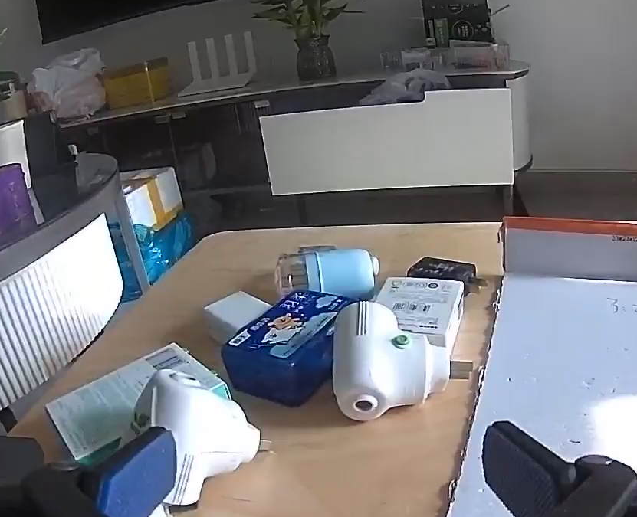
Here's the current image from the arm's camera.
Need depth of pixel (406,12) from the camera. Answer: approx. 1.58 metres
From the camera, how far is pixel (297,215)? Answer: approx. 1.79 metres
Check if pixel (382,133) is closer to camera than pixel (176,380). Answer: no
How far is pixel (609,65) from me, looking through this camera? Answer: approx. 1.48 metres
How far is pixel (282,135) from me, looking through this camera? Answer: approx. 1.37 metres
